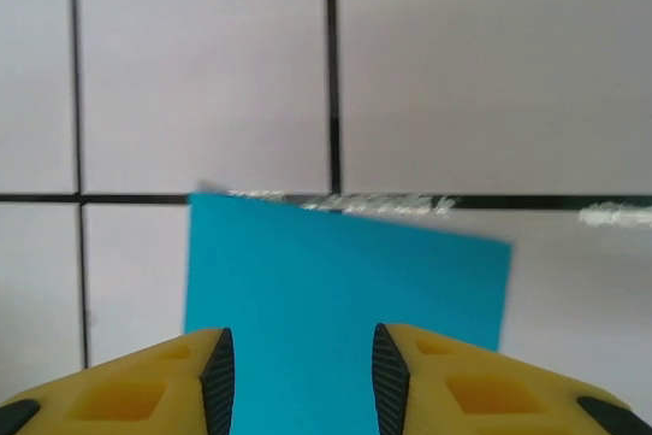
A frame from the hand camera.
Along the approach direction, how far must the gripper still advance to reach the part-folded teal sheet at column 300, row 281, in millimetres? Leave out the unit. 44
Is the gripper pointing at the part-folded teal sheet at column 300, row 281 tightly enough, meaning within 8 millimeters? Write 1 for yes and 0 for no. 0
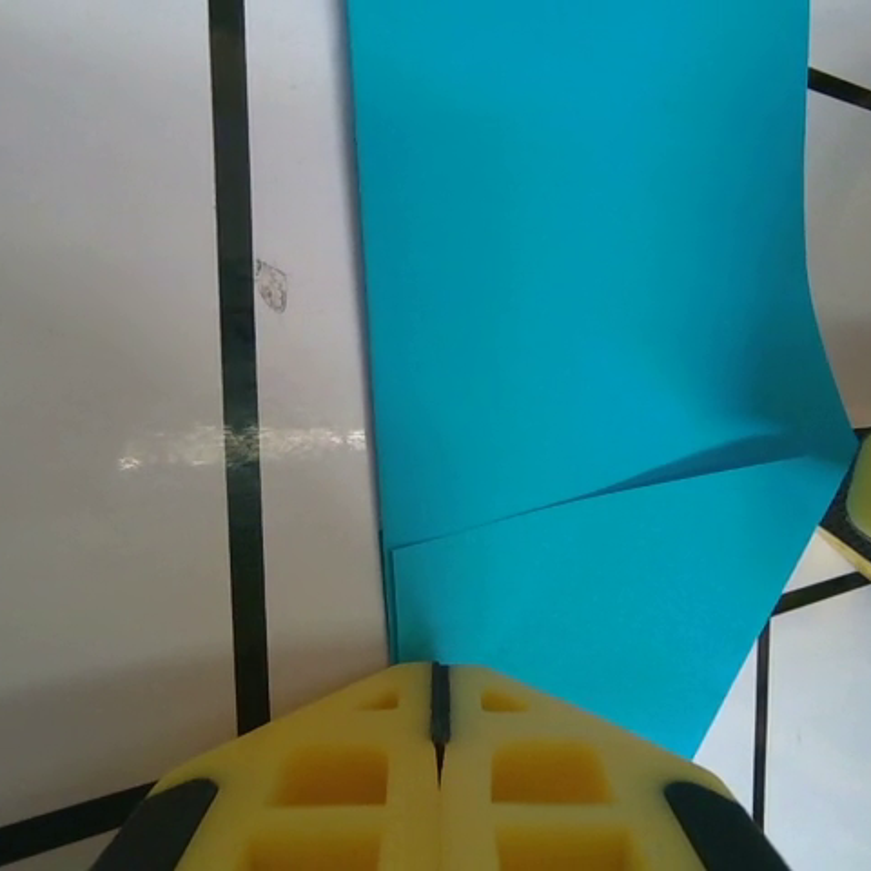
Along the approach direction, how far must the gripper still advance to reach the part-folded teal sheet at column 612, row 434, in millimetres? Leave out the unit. 31
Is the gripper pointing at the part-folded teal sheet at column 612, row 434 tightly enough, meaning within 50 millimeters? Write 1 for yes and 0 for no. 1
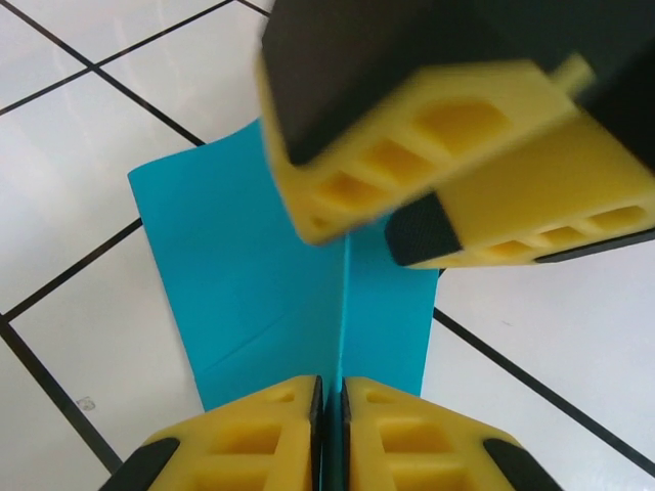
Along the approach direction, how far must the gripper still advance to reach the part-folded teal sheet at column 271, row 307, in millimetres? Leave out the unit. 46
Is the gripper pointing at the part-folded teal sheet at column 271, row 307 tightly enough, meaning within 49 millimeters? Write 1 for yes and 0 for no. 1
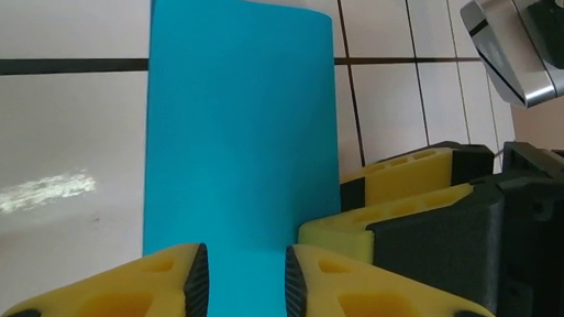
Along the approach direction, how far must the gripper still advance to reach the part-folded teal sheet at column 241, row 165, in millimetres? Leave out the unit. 66
